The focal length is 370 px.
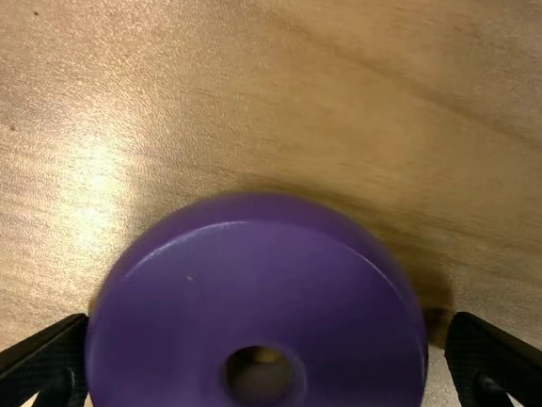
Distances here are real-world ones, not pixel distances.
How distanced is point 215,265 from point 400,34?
65 millimetres

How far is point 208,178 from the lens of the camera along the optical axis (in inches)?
3.50

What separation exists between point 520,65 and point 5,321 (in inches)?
5.69

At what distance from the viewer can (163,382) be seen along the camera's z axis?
0.259ft

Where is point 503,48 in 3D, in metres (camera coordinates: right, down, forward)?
(0.053, -0.035, 0.082)

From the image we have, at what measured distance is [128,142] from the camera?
8.7 centimetres

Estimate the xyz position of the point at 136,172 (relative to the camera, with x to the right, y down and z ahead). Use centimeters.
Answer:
(-3.3, -0.8, 8.9)

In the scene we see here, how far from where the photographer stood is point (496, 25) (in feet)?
0.266

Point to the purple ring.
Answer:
(255, 294)

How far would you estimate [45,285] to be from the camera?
0.312 ft

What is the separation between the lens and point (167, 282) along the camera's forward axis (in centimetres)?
7.4

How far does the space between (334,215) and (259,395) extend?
46 mm

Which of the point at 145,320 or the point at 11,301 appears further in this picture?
the point at 11,301

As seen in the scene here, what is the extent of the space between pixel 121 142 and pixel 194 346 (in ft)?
0.164

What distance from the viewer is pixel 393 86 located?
8.4 cm

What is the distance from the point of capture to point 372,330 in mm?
77
